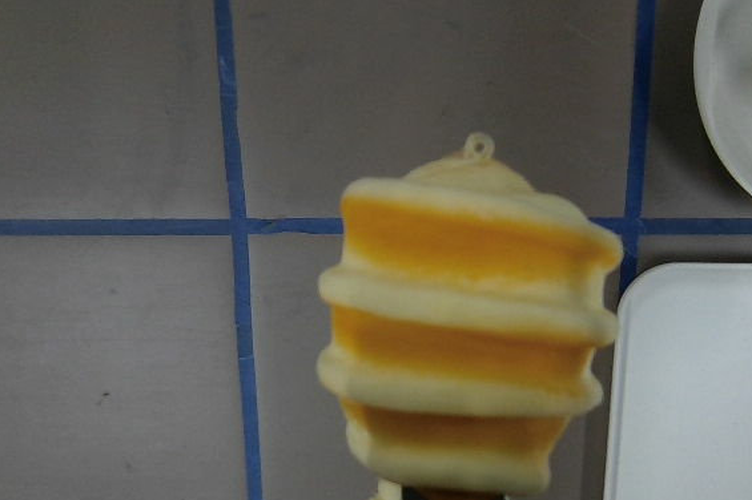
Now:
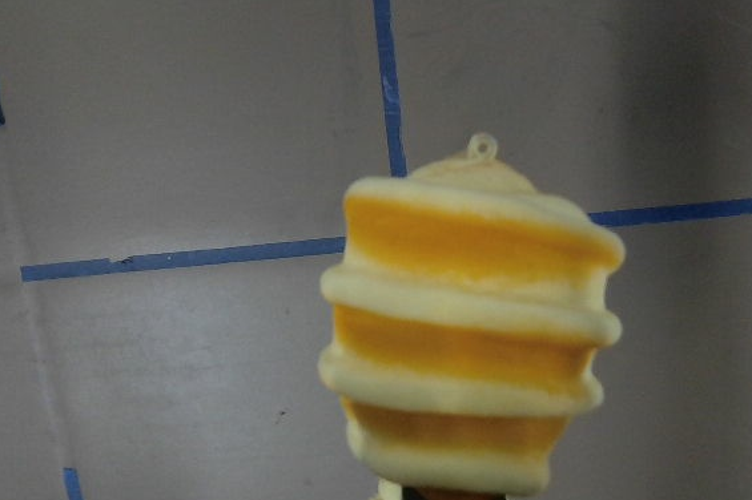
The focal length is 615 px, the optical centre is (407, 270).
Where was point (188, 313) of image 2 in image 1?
[10, 283]
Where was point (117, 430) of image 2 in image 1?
out of view
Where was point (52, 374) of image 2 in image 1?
out of view
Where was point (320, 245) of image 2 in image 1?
[148, 225]
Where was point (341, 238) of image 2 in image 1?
[171, 220]
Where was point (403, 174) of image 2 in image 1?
[238, 160]
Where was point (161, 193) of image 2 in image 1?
out of view
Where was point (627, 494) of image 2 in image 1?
out of view
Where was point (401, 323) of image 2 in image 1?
moved
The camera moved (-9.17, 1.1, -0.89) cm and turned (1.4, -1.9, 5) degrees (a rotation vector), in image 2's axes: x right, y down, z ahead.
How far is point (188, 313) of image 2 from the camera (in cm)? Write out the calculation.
In image 1: (10, 283)
Lens distortion: small
With the camera's turn undone = (10, 283) rotated by (-1.4, 1.9, -5) degrees = (41, 331)
Parallax in x = 41 - 188 = -147 px
Pixels from centre = 41 - 407 = -366 px
Depth = (focal length * move right - pixels from centre * move ahead) / parallax = (615 * (-9.17) - (-366) * (-0.89)) / (-147) = (-5639.55 - 325.74) / (-147) = -5965.29 / (-147) = 40.6 cm
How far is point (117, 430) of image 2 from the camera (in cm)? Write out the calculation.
In image 1: out of view, so can't triangulate
Estimated depth ≈ 41.8 cm
